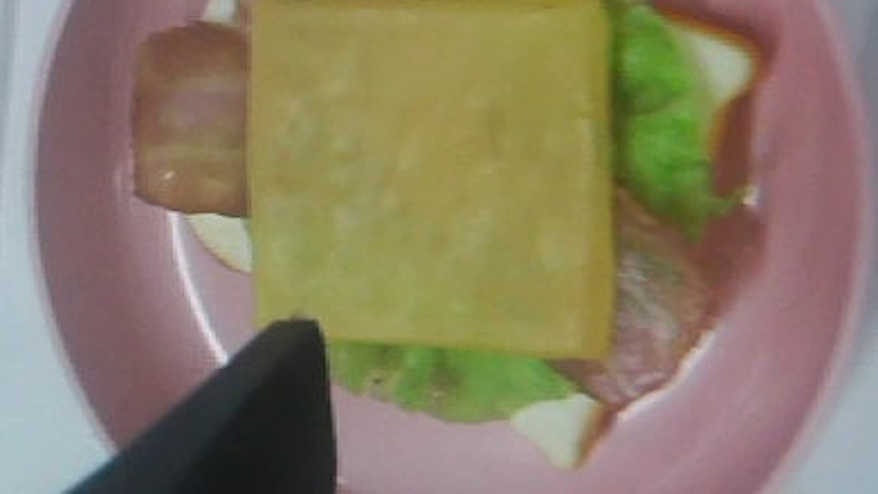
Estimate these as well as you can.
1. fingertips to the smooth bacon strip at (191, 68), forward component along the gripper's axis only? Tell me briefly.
Approximately 15.7 cm.
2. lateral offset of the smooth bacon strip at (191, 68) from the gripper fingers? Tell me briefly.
Just about 9.5 cm to the left.
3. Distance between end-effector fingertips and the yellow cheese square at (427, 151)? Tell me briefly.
Around 13.6 cm, I'd say.
